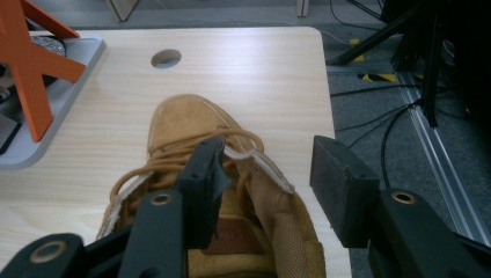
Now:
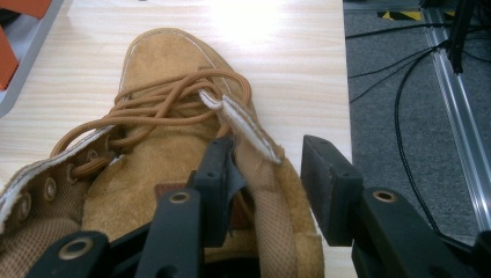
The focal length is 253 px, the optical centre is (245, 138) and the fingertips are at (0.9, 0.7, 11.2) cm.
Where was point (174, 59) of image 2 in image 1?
[195, 119]
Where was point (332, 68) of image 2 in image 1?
[322, 126]
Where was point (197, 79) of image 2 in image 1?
[218, 136]
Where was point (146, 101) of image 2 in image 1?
[177, 153]
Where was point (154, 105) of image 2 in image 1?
[182, 156]
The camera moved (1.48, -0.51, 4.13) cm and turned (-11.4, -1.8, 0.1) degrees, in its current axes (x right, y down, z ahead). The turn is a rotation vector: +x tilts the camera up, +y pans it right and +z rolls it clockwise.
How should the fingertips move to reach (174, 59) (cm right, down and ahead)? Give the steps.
Same point in image 1: (195, 119)
Lens distortion: small
Corrected for the turn = (195, 119) rotated by (11.4, 1.8, -0.1) degrees = (202, 67)
Disparity in x = 202 − 174 = 28 px
Pixels from centre = 202 − 245 = -43 px
Depth = (focal length × move right − pixels from centre × move ahead) / disparity = (253 × 1.48 − (-43) × 4.13) / 28 = (374.44 − (-177.59)) / 28 = 552.03 / 28 = 19.7 cm
Right of the camera = (x − centre x) × depth / focal length = (174 − 245) × 19.7 / 253 = -5.5 cm
Down from the camera = (y − centre y) × depth / focal length = (59 − 138) × 19.7 / 253 = -6.2 cm
From the fingertips = (right, down, depth) − fingertips = (-5.5, -6.2, 19.7) − (0.9, 0.7, 11.2) = (-6.4, -6.9, 8.5) cm
Between the fingers? no
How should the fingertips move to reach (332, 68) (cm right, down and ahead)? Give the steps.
Same point in image 1: (322, 126)
Lens distortion: small
Corrected for the turn = (322, 126) rotated by (11.4, 1.8, -0.1) degrees = (333, 74)
Disparity in y = 74 − 68 = 6 px, too small to triangulate
Estimated depth ≈ 25.2 cm
Right of the camera = (x − centre x) × depth / focal length = (332 − 245) × 25.2 / 253 = 8.7 cm
Down from the camera = (y − centre y) × depth / focal length = (68 − 138) × 25.2 / 253 = -7.0 cm
From the fingertips = (right, down, depth) − fingertips = (8.7, -7.0, 25.2) − (0.9, 0.7, 11.2) = (7.8, -7.7, 14.0) cm
Between the fingers? no
